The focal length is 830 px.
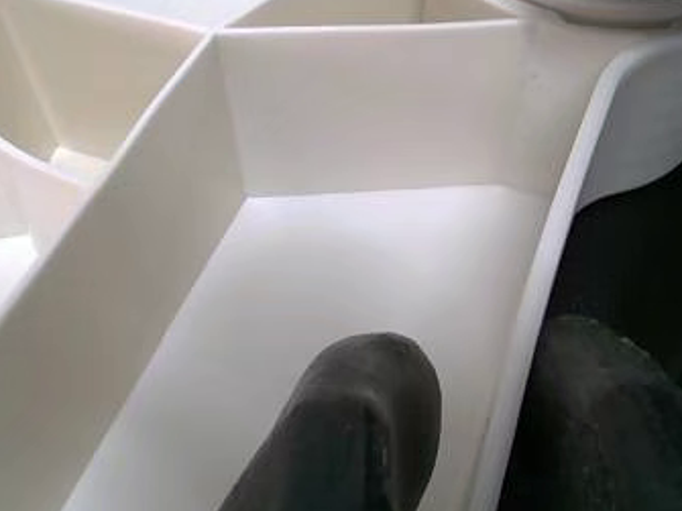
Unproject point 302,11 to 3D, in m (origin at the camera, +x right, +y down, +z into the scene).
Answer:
(-0.007, -0.044, 0.153)

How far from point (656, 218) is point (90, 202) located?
0.094 meters

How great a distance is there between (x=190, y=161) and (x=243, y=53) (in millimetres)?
20

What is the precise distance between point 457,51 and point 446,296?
0.041 m

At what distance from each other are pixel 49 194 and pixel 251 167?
39mm

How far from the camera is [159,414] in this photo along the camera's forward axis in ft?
0.437

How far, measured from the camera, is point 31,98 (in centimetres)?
15.5

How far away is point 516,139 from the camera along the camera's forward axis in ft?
0.479

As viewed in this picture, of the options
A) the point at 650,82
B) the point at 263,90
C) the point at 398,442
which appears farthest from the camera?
the point at 263,90

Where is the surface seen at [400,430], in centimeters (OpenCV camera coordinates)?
(0.6, 1.7, 7.9)

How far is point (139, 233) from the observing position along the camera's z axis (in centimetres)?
13.0

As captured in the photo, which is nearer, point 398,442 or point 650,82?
point 398,442

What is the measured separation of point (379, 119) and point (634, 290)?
0.053 metres

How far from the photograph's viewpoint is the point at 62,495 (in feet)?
0.403

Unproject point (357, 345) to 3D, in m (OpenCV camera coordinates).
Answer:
(0.002, 0.010, 0.095)

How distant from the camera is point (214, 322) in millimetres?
144

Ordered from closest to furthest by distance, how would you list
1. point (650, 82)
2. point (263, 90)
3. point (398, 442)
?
point (398, 442), point (650, 82), point (263, 90)

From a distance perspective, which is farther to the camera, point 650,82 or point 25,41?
point 25,41

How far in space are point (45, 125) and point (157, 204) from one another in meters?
0.038

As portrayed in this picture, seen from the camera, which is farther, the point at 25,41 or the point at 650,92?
the point at 25,41

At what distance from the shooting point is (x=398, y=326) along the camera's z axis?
0.453ft

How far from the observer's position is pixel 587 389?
75mm

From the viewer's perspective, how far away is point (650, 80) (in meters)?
0.118
